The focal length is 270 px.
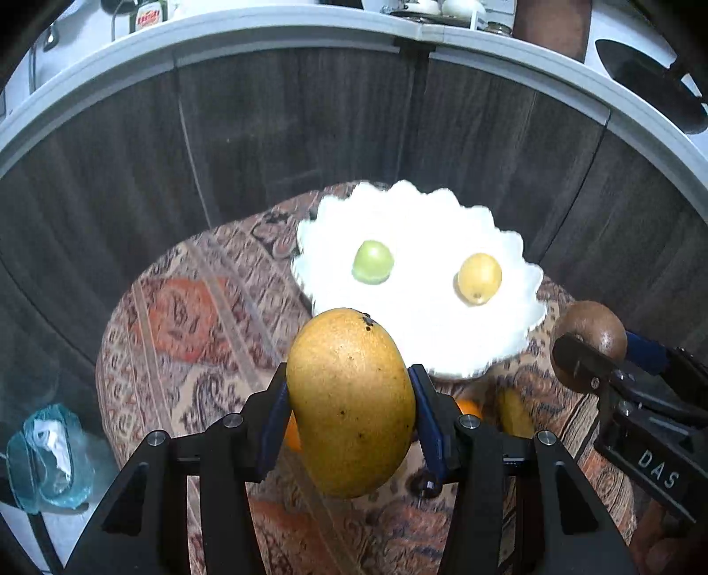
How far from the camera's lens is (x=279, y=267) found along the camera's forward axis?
33.3 centimetres

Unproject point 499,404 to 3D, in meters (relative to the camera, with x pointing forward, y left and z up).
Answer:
(0.226, -0.146, -0.103)

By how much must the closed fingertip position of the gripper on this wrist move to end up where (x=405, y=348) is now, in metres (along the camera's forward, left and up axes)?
(0.137, -0.055, -0.014)

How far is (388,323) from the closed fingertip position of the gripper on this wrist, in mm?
162

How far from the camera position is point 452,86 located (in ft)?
1.17

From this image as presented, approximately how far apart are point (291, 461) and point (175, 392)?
135 millimetres

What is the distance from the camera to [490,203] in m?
0.44

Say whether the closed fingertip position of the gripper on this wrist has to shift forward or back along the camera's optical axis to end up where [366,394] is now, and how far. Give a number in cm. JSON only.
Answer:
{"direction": "back", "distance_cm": 4.3}

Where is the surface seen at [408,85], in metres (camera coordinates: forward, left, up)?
(0.426, -0.118, 0.445)

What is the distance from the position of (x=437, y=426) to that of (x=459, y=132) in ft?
1.69

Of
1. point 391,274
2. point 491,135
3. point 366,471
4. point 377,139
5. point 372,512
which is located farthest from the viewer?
point 377,139

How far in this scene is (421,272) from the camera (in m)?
0.33

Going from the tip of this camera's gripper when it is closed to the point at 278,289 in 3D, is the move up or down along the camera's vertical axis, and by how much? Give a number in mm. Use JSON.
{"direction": "up", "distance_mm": 48}

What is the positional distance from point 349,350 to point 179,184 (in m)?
0.40

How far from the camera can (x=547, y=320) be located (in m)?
0.30

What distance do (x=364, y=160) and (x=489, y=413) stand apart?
0.52 metres

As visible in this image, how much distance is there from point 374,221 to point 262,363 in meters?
0.23

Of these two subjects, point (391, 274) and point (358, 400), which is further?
point (391, 274)

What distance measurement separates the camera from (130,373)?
0.725ft

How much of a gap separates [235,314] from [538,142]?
0.50 meters

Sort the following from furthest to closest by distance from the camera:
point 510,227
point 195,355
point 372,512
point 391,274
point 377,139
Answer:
point 377,139
point 510,227
point 391,274
point 195,355
point 372,512

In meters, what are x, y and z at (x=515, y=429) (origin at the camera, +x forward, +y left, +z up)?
(0.199, -0.152, -0.121)

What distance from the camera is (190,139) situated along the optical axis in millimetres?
293

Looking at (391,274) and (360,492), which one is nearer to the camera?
(360,492)

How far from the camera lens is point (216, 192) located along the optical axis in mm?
383

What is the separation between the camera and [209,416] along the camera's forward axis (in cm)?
21.1

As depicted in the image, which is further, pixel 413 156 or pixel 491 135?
pixel 413 156
